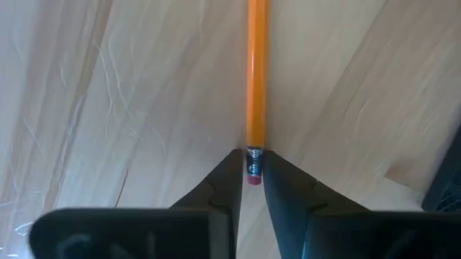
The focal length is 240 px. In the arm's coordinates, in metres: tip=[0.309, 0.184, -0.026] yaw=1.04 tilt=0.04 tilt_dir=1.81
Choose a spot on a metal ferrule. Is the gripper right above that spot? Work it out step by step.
Metal ferrule: at (253, 156)
Where the gripper would land: (252, 169)
Error right in the picture: about -0.002 m
Error up in the picture: about 0.014 m
Picture right, in the arm's axes = (cos(yaw), sin(yaw)) = (cos(1.04), sin(1.04)) = (0.506, 0.862)
Picture up, in the arm's axes = (-sin(yaw), cos(yaw)) = (-0.862, 0.506)
Move = error right * picture right + error up * picture up = -0.002 * (0.506, 0.862) + 0.014 * (-0.862, 0.506) = (-0.013, 0.005) m
Goal = tip + move = (0.309, 0.184) + (-0.013, 0.005) = (0.296, 0.189) m
Distance to move = sqrt((-0.013)^2 + 0.005^2) = 0.014 m
Lined up (within 0.02 m)? 0.014 < 0.02, so yes
